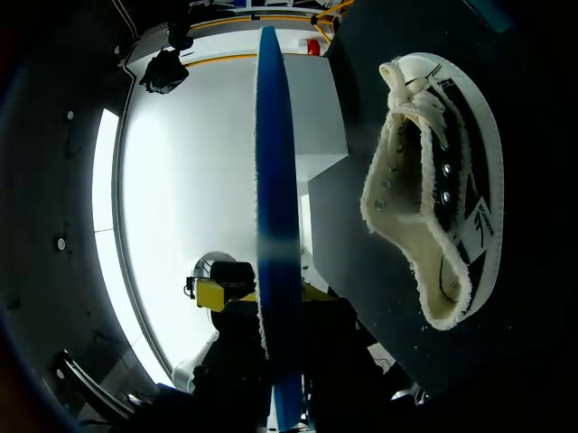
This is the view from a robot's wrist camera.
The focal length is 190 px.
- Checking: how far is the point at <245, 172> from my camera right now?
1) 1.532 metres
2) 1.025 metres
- 1
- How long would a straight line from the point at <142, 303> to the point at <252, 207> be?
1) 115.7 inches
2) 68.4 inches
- 2
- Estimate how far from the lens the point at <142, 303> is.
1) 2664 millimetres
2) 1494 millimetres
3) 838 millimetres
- 2
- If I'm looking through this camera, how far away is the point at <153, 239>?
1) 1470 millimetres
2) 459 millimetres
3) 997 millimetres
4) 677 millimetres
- 1
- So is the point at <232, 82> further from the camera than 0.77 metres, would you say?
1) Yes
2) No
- 1
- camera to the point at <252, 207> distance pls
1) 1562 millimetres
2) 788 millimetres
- 1
